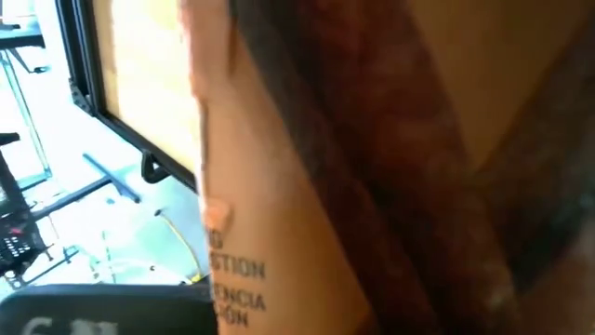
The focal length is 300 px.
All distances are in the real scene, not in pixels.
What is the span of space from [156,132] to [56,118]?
126.79 inches

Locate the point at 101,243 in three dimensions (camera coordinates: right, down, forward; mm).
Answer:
(-2623, 959, 3940)

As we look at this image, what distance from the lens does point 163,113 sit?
0.539 meters

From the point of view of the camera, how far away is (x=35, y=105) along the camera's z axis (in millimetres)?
3020

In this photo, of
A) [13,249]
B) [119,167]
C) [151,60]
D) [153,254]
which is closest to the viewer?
[151,60]

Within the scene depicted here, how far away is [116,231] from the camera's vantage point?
11.523ft

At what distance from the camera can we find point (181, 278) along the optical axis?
3.208m

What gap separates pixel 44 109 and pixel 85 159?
0.618 meters

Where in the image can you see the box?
(280, 186)

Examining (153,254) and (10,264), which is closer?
(10,264)

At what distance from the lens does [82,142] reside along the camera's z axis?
2.902 metres

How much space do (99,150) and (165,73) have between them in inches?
112.04

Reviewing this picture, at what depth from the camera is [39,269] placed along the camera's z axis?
3.838 meters

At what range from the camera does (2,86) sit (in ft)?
9.034

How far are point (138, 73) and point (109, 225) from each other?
12.173ft

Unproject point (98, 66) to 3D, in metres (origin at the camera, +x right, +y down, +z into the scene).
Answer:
(-0.391, -0.202, 0.576)

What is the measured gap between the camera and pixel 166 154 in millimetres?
593

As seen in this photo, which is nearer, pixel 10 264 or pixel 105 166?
pixel 10 264
